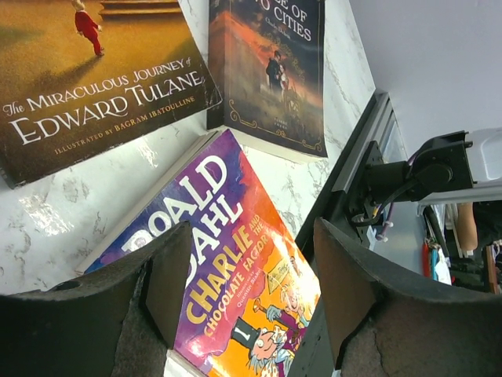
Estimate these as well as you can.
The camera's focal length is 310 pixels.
Q1. how far away is the Roald Dahl book @ (252, 294) from the camera in this shot
A1. approx. 9.4 inches

Q2. I need the distance between the fingertips and the brown Edward Tulane book @ (96, 74).
A2. approx. 4.5 inches

Q3. pointing line of jaws within 2 inches of the Roald Dahl book @ (252, 294)
A3. no

